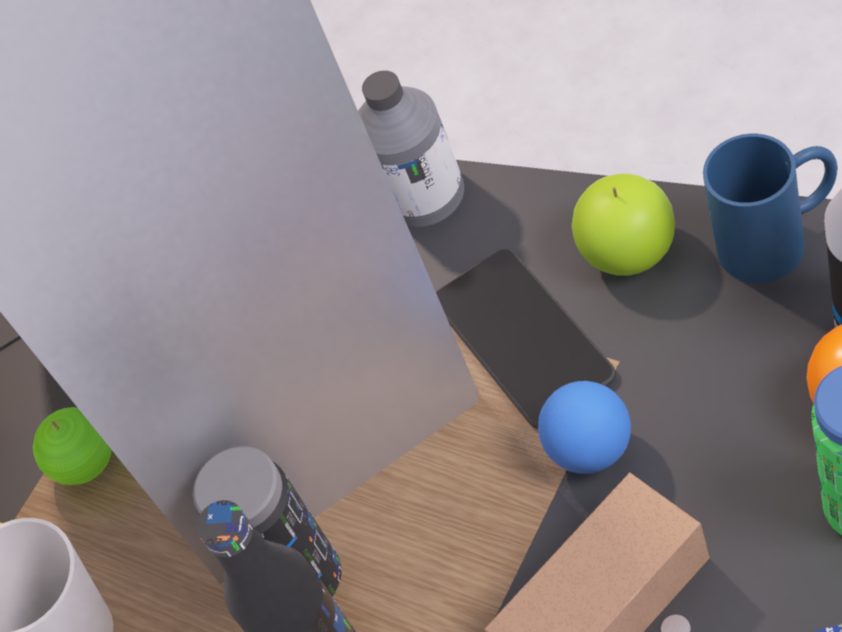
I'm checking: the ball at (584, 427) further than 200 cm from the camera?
no

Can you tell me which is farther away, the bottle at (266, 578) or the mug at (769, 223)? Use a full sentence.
Between the bottle at (266, 578) and the mug at (769, 223), the object deeper in the scene is the mug.

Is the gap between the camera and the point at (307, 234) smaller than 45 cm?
no

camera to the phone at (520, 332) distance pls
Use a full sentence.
The z-distance from the camera to the phone at (520, 332) is 134 cm.

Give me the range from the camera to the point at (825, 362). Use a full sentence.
The depth of the point at (825, 362) is 119 cm.

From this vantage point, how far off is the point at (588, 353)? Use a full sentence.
The range from the camera to the point at (588, 353) is 131 cm.

